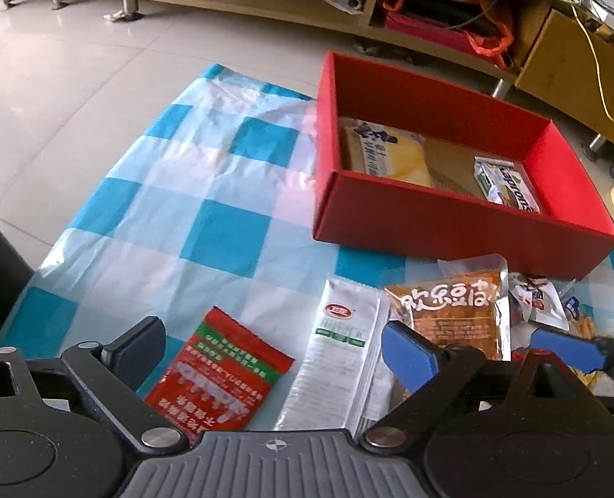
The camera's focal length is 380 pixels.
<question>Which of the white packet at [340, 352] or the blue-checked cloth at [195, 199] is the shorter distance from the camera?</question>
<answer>white packet</answer>
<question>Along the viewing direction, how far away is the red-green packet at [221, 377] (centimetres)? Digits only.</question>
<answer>21.4</answer>
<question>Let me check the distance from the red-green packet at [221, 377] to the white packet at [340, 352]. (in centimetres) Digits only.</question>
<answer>7.5</answer>
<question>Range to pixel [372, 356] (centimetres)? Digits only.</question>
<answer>23.0</answer>
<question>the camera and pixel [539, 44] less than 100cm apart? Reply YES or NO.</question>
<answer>YES.</answer>
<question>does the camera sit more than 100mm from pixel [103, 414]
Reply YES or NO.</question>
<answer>NO.</answer>
